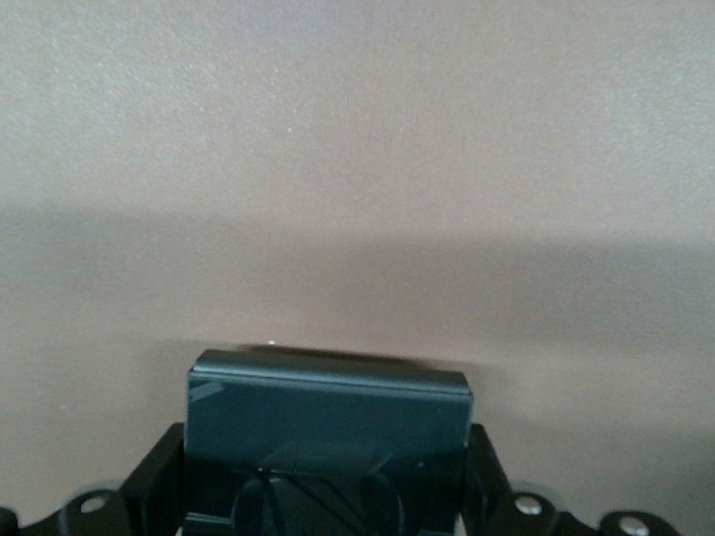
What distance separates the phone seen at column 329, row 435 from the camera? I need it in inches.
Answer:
Around 5.3 in
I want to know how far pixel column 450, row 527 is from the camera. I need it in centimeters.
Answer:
Around 13.5 cm
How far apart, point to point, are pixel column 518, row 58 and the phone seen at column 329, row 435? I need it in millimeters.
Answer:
Around 114 mm
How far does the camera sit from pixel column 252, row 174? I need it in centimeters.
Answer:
Around 15.1 cm
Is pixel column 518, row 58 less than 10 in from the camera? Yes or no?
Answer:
Yes
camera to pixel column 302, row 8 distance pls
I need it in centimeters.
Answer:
Around 14.3 cm
